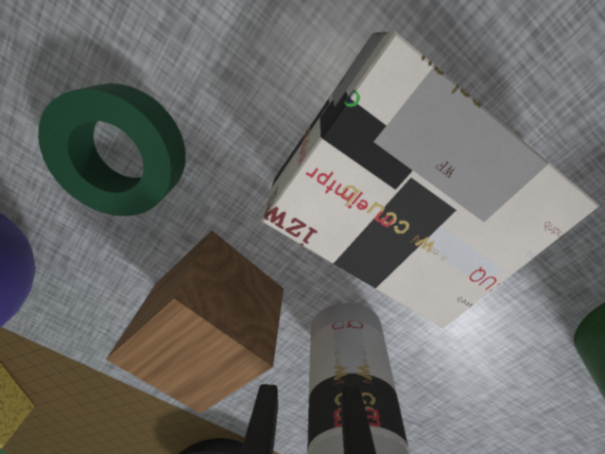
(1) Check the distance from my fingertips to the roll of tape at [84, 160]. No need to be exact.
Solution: 0.14 m
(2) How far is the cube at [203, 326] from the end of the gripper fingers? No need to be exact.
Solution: 0.07 m
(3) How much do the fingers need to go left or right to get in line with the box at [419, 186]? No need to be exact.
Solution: right 0.04 m
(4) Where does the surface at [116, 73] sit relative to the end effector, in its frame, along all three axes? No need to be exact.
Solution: left 0.09 m, up 0.07 m, forward 0.10 m
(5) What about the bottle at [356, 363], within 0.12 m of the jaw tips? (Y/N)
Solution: Y
